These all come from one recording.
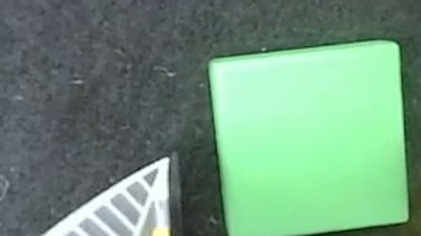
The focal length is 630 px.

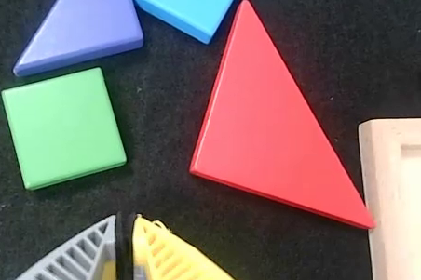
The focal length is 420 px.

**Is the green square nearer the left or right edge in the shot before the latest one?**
Right.

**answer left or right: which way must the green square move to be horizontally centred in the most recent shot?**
Right.

